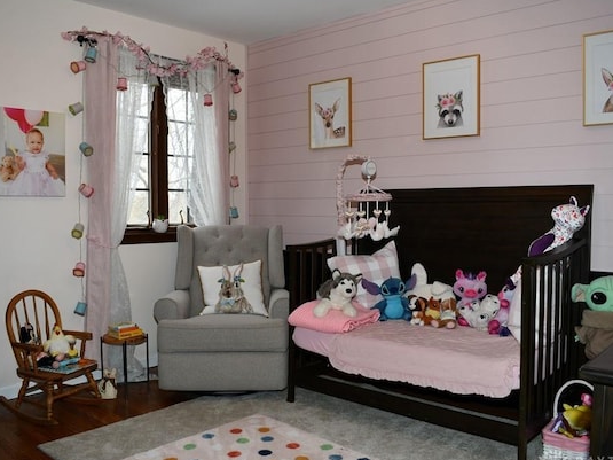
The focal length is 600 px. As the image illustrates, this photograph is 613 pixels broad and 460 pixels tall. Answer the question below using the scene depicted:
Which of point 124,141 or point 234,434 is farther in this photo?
point 124,141

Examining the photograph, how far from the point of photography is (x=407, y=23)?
384 cm

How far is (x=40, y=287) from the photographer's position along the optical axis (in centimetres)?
363

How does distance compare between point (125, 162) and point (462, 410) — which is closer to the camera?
point (462, 410)

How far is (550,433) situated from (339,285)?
49.5 inches

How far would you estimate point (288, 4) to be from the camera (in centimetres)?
386

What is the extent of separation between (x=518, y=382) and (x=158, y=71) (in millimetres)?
3035

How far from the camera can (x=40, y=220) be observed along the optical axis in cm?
361

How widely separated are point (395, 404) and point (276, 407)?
29.1 inches

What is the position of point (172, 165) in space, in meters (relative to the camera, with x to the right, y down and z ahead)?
(-0.98, -0.47, 4.33)

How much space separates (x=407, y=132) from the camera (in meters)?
3.87

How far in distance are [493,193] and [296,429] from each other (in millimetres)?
1706

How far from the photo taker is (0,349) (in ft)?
11.4

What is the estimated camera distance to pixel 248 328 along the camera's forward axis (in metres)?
3.40

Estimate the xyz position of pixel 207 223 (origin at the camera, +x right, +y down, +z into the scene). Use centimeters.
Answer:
(-74, -5, 446)

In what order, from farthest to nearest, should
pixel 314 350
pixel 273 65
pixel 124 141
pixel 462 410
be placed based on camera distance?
pixel 273 65 → pixel 124 141 → pixel 314 350 → pixel 462 410

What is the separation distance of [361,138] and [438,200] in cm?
77

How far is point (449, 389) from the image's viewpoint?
2666mm

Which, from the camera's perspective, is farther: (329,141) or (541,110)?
(329,141)

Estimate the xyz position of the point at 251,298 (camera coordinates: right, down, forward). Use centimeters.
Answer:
(-35, 44, 379)

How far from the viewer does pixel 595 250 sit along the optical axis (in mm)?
3175

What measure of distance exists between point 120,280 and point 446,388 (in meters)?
2.27

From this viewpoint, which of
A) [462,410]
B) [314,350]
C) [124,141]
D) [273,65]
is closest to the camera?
[462,410]
